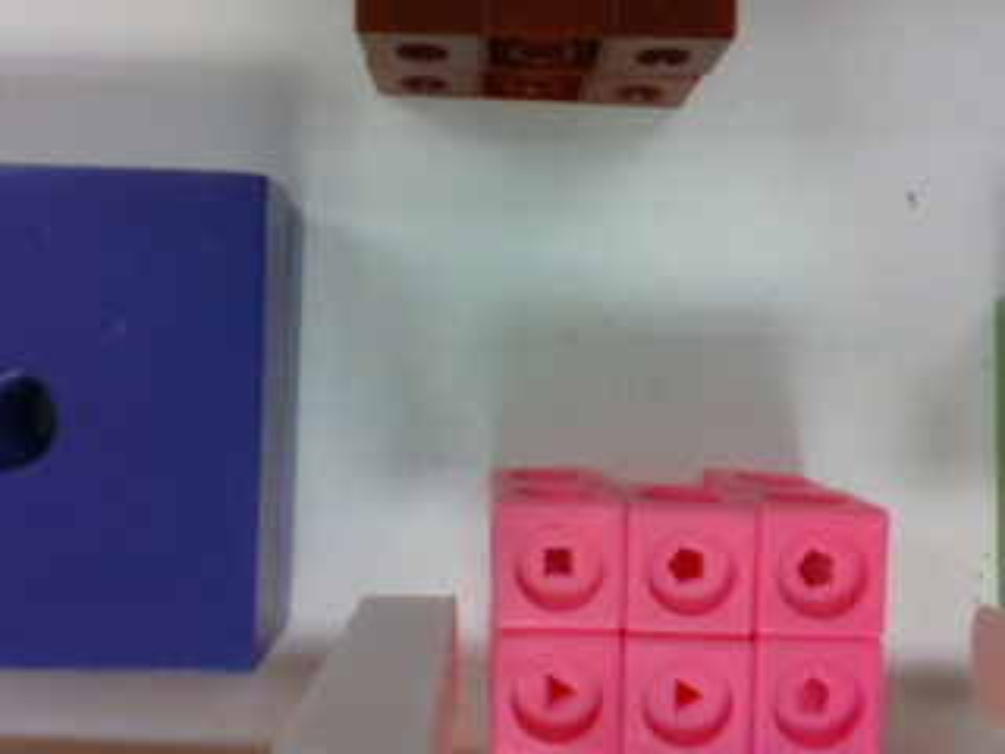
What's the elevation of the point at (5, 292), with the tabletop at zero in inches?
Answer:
1.1 inches
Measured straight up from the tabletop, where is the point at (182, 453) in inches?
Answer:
1.2 inches
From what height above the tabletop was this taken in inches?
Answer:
7.1 inches
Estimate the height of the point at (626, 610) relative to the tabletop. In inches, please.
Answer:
1.5 inches
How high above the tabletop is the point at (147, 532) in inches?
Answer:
1.2 inches
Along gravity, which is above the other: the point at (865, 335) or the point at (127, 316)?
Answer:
The point at (127, 316)
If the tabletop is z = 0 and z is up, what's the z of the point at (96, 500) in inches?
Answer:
1.2 inches
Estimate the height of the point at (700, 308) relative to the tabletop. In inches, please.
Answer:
0.0 inches
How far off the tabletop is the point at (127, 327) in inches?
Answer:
1.2 inches
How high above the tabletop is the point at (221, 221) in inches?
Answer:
1.2 inches
